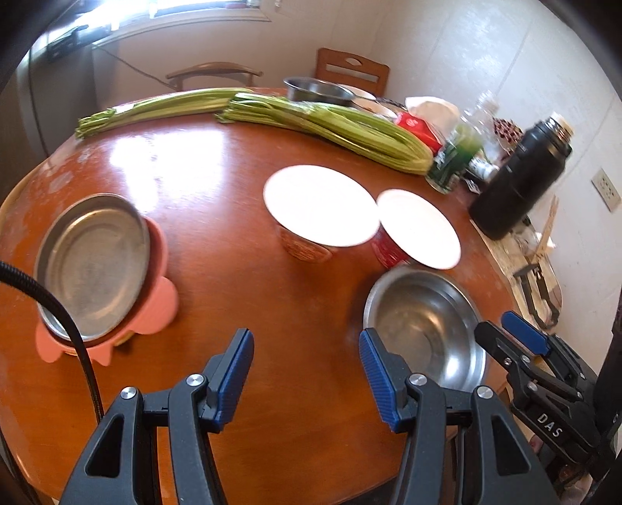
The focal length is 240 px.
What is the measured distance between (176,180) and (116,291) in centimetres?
17.4

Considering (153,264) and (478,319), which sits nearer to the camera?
(153,264)

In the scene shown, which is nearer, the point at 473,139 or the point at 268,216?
the point at 268,216

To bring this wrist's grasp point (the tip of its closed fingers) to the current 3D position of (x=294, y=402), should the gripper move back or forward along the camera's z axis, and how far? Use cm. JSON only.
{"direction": "forward", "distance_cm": 3.6}

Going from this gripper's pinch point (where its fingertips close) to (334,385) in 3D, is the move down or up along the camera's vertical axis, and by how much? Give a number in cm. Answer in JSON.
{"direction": "down", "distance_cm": 5.9}

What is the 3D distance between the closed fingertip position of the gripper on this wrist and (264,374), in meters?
0.072

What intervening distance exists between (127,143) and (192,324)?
0.372m

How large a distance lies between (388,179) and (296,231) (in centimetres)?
26.4

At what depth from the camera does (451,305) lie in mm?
218

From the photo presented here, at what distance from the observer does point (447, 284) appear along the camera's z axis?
0.711 feet

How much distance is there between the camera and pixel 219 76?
0.845 metres

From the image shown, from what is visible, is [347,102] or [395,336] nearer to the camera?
[395,336]

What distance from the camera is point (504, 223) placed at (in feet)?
1.072

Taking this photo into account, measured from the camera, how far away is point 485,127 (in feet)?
0.864

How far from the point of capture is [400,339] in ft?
0.703

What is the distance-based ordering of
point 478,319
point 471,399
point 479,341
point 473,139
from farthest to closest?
1. point 473,139
2. point 478,319
3. point 479,341
4. point 471,399

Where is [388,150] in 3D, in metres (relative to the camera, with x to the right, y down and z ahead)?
(0.137, -0.208, 0.356)

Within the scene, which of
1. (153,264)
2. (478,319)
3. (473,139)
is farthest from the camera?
(473,139)

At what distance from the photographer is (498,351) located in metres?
0.113

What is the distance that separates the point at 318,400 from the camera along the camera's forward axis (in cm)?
17.1

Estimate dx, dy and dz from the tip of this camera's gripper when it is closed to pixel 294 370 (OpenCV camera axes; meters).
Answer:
(-0.011, 0.045, 0.050)

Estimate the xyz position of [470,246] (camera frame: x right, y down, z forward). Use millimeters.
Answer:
(272, -43, 332)

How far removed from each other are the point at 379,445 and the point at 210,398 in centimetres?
16.7

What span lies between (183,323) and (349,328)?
0.482 feet

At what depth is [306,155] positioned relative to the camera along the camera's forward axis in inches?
13.66

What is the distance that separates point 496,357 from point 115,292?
296mm

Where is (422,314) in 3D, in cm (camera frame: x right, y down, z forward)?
(11.9, 4.5, 22.7)
